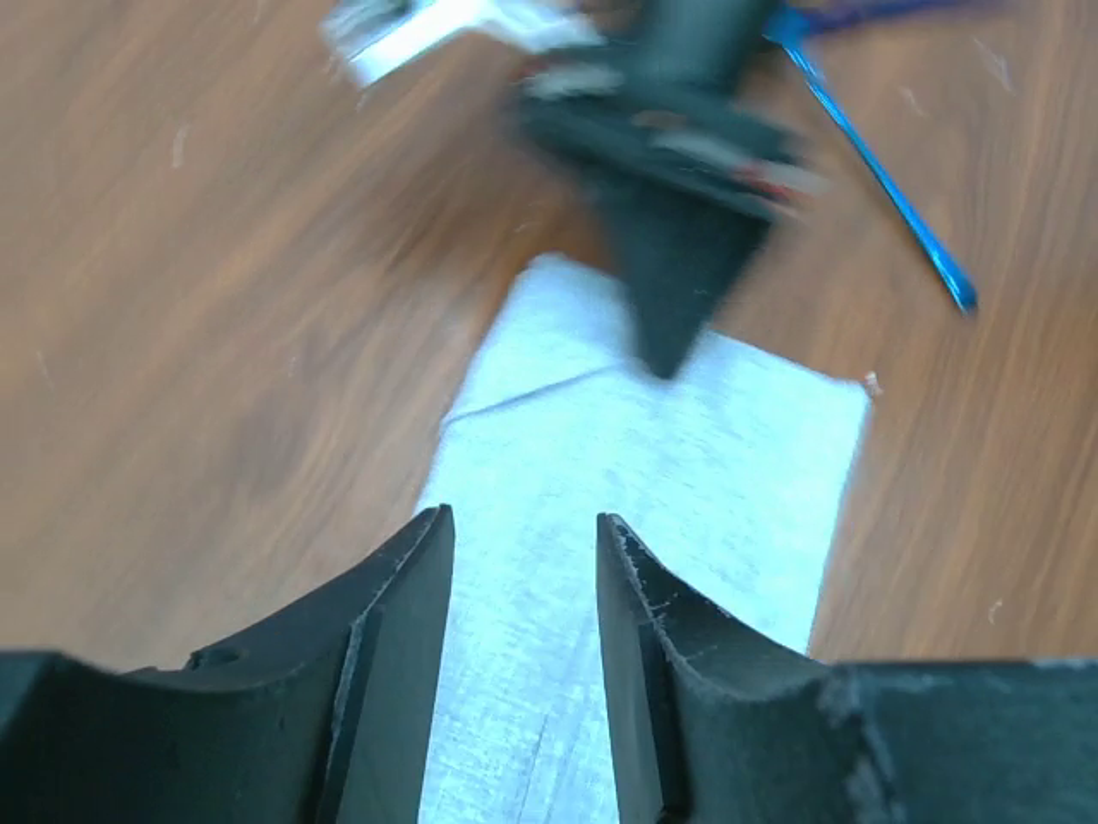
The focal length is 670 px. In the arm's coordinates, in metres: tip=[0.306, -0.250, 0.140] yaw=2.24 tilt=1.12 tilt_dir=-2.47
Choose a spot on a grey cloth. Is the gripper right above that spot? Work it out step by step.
Grey cloth: at (726, 459)
Spot straight below the gripper: (534, 564)
Offset right in the image ~ 0.080 m
Offset up in the image ~ 0.044 m
Image right, in the arm's axes = (cos(yaw), sin(yaw)) = (cos(2.24), sin(2.24)) = (-0.620, 0.784)
Image up, in the arm's axes = (-sin(yaw), cos(yaw)) = (-0.784, -0.620)
Move = offset right * image right + offset up * image up = 0.080 * (-0.620, 0.784) + 0.044 * (-0.784, -0.620) = (-0.084, 0.035) m
New position = tip + move = (0.306, -0.250) + (-0.084, 0.035) = (0.222, -0.215) m
Length of the move = sqrt((-0.084)**2 + 0.035**2) = 0.091 m
Lined up (within 0.02 m)? 0.091 >= 0.02, so no
